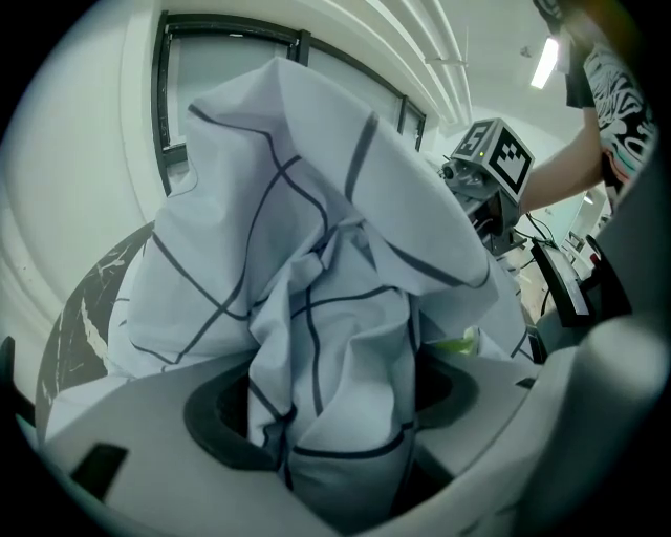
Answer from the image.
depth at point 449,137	233.0 centimeters.
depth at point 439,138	219.2 centimeters.
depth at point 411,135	204.6 centimeters.
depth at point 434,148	214.3 centimeters.
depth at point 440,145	223.1 centimeters.
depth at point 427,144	215.5 centimeters.
